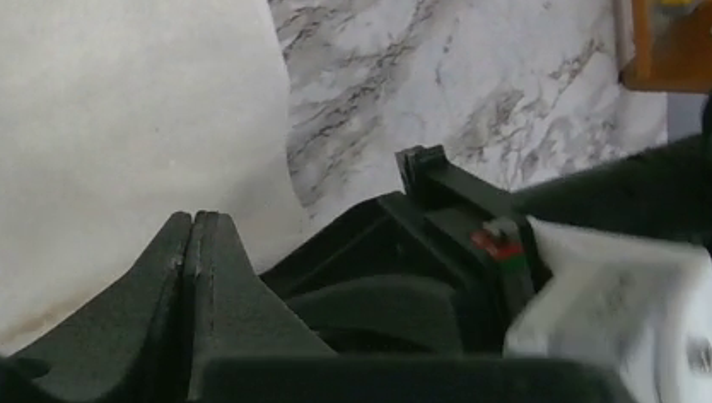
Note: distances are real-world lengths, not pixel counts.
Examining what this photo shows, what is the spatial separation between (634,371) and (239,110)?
188 millimetres

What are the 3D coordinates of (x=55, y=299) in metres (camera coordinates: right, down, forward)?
(-0.100, 0.033, 0.236)

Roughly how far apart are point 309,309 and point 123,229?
0.073 meters

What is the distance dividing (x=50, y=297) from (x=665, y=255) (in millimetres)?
178

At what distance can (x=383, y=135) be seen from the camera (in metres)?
0.395

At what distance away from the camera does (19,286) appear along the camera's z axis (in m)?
0.225

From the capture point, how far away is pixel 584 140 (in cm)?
61.6

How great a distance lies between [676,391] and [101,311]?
107 mm

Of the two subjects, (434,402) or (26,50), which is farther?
(26,50)

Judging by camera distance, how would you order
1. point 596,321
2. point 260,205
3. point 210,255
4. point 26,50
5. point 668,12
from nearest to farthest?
point 210,255
point 596,321
point 26,50
point 260,205
point 668,12

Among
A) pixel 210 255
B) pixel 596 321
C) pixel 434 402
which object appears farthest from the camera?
pixel 596 321

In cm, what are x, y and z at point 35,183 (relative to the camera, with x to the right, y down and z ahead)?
(-10.2, -0.5, 22.2)

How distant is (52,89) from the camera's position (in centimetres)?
22.4

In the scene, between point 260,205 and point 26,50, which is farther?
point 260,205

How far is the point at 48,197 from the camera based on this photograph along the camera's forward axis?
0.228 metres

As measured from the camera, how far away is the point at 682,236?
0.777 feet

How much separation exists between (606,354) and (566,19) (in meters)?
0.450

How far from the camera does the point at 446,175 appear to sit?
0.856 feet

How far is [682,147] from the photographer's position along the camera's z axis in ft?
0.825

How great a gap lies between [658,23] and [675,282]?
1.824 feet

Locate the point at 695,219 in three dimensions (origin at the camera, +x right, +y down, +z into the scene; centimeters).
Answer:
(9.8, 0.4, 23.7)

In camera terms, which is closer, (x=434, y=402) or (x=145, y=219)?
(x=434, y=402)

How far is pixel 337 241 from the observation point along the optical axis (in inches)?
10.93
